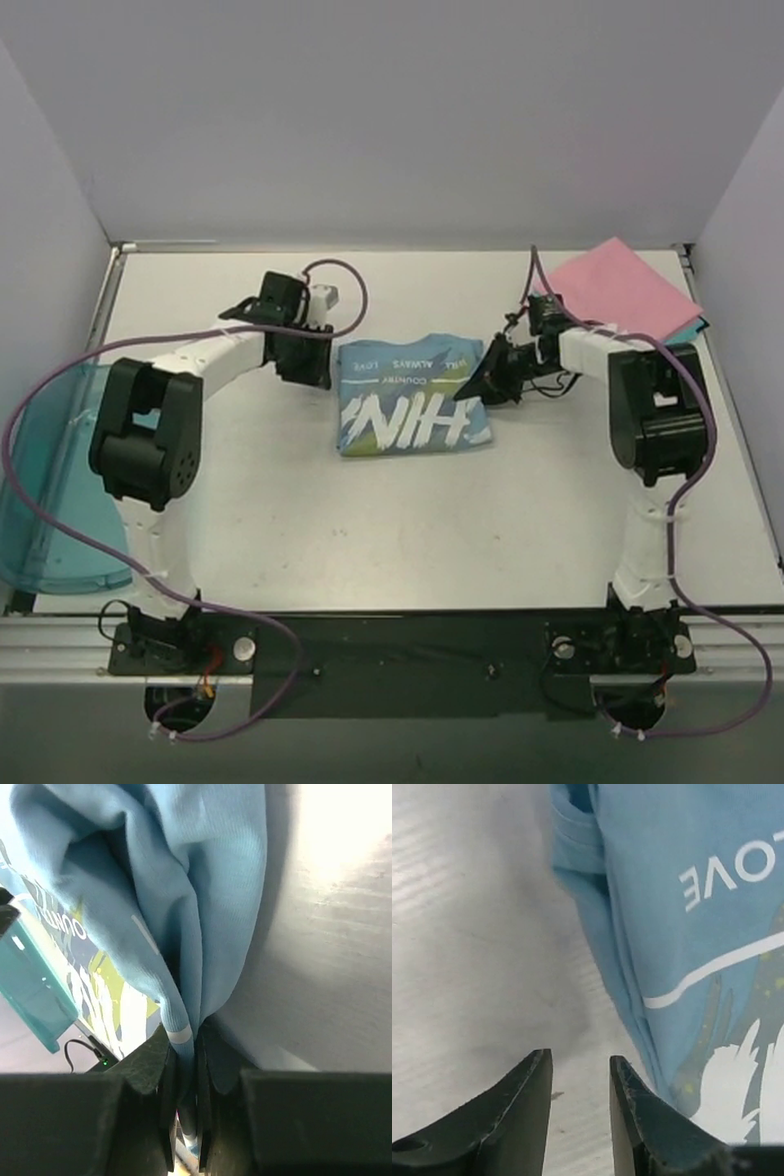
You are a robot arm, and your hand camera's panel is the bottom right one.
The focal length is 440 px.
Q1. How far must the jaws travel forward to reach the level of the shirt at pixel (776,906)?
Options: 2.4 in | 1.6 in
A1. 2.4 in

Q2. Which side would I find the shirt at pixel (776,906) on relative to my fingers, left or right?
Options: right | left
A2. right

